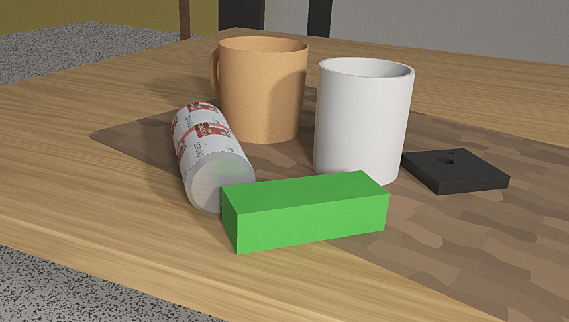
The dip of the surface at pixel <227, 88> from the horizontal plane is 87 deg.
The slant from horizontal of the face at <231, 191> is 0 deg.
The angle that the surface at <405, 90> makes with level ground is 90 deg.
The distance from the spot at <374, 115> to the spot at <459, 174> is 103 millimeters.
